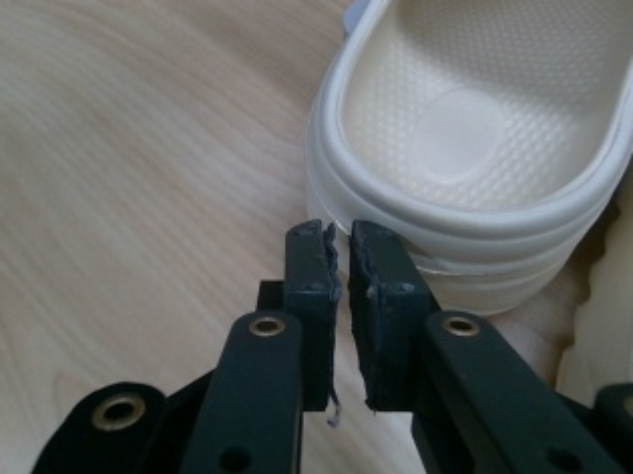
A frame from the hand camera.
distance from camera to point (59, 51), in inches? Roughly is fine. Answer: 9 inches
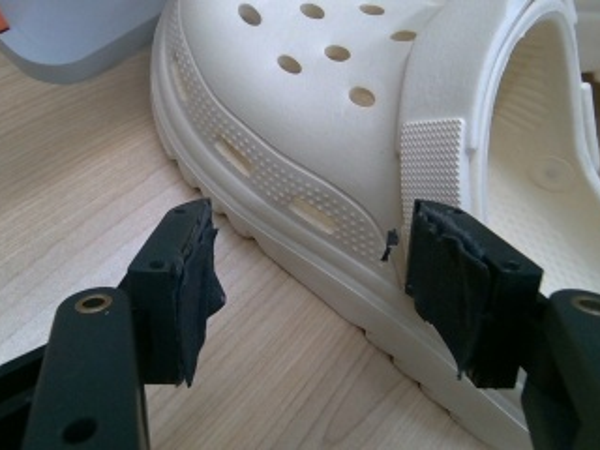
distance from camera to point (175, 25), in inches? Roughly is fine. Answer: 6 inches
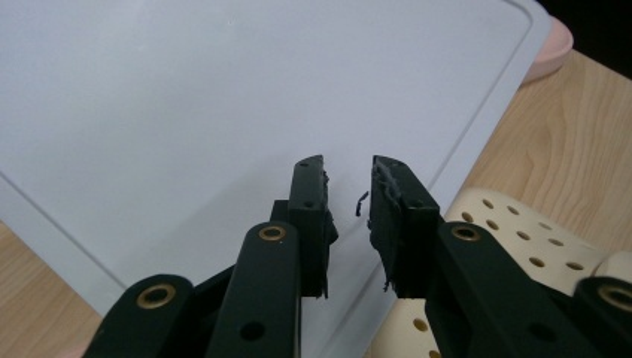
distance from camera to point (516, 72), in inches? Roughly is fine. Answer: 6 inches
